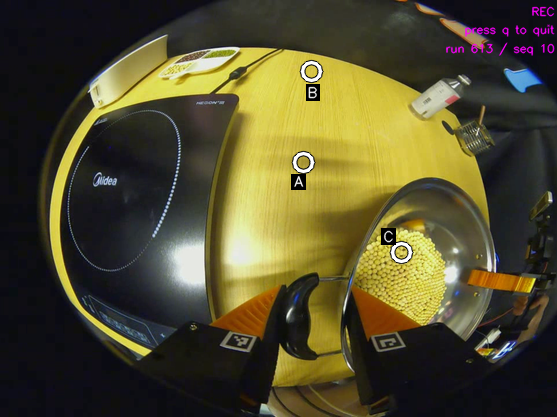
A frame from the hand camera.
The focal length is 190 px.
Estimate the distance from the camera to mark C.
18.1 centimetres.
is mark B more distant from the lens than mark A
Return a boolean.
True
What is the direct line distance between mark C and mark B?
38.9 centimetres.
